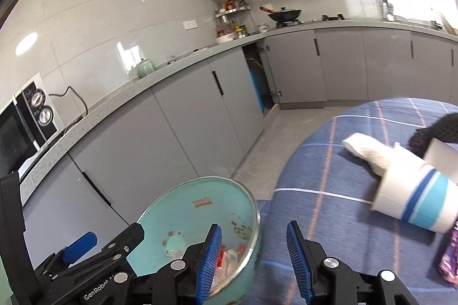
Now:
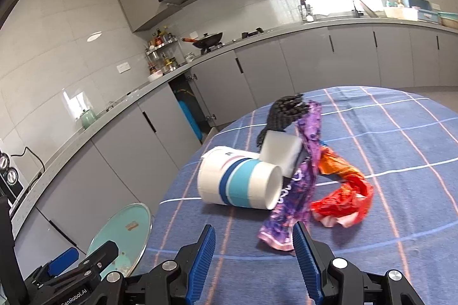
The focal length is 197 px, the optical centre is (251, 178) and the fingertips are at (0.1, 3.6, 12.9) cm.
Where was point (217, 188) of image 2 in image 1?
[406, 199]
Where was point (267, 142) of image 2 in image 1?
[433, 151]
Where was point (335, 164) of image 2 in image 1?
out of view
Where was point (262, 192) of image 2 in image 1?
[453, 217]
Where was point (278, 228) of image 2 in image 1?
[454, 258]
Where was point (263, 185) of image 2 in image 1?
[455, 209]
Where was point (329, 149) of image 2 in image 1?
out of view
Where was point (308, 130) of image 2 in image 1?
out of view
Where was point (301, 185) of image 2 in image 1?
out of view
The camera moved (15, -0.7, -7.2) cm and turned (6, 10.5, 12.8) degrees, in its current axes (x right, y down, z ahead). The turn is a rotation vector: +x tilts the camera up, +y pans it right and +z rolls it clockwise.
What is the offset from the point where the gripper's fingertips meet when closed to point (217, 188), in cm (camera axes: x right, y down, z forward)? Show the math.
Match in image 1: (406, 199)
Lens distortion: too large to triangulate
Depth by eye ≈ 22.5 cm
Right of the camera = (x - centre x) · depth / focal length = (217 - 251) · 22.5 / 197 = -3.9 cm
Down from the camera = (y - centre y) · depth / focal length = (188 - 178) · 22.5 / 197 = 1.1 cm
From the fingertips = (right, down, depth) - fingertips = (-3.9, 1.1, 22.5) - (0.1, 3.6, 12.9) = (-4.0, -2.5, 9.6) cm
Between the fingers? no
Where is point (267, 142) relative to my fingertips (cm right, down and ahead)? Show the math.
Match in image 1: (433, 151)
Lens distortion: too large to triangulate
Depth by eye ≈ 26.2 cm
Right of the camera = (x - centre x) · depth / focal length = (267 - 251) · 26.2 / 197 = 2.1 cm
Down from the camera = (y - centre y) · depth / focal length = (142 - 178) · 26.2 / 197 = -4.8 cm
From the fingertips = (right, down, depth) - fingertips = (2.1, -4.8, 26.2) - (0.1, 3.6, 12.9) = (2.0, -8.4, 13.3) cm
Between the fingers? no
